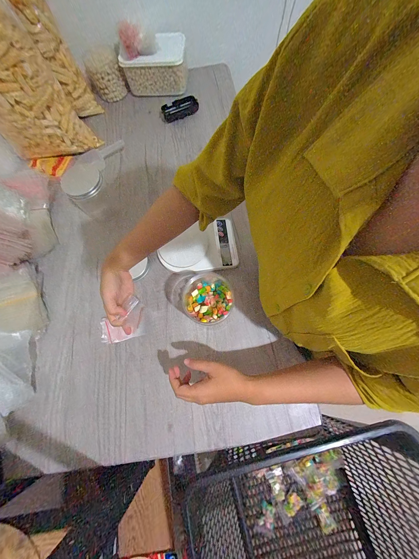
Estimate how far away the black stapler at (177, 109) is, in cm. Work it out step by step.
Opposite edges: (161, 115), (198, 102)
Actual size ≈ 11.9 cm
Size in pixels = √((198 - 161)² + (115 - 102)²) = 39 px
Focal length ≈ 210 px
Distance = focal length × actual size / size in pixels = 210 × 11.9 / 39 = 64.1 cm
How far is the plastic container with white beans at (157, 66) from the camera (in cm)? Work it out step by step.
Opposite edges: (118, 64), (186, 64)
Actual size ≈ 20.6 cm
Size in pixels = 186 - 118 = 68 px
Distance = focal length × actual size / size in pixels = 210 × 20.6 / 68 = 63.6 cm
